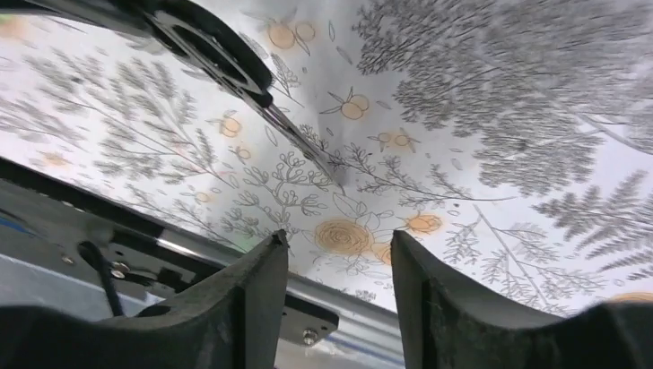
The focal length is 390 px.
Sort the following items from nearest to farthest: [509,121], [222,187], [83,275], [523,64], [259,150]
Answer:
[523,64], [509,121], [259,150], [222,187], [83,275]

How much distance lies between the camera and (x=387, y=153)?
8.14 inches

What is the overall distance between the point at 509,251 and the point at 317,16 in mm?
188

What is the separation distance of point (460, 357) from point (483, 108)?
0.466 feet

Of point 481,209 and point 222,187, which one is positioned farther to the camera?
point 222,187

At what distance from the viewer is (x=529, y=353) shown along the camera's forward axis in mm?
44

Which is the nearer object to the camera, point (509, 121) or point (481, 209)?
point (509, 121)

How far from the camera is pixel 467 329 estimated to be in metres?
0.062

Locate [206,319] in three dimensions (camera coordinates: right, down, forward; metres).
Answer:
(-0.020, 0.023, 0.067)

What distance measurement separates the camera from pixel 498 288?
27.9cm

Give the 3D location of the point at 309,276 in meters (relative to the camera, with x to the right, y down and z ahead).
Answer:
(-0.014, 0.073, 0.308)

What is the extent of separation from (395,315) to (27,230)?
1.020ft

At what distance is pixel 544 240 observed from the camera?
0.769 ft

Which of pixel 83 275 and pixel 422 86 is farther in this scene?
pixel 83 275

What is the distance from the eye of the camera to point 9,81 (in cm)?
21.4

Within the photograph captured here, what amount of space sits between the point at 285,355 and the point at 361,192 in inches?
10.74

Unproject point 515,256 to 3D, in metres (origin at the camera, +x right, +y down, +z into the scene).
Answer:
(0.125, 0.048, 0.250)

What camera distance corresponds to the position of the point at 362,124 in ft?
0.645

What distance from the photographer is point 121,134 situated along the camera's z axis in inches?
9.00

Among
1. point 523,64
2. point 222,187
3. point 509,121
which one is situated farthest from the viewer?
point 222,187

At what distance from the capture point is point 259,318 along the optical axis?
100 millimetres

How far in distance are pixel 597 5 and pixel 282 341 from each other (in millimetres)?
373

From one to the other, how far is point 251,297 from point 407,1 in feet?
0.411
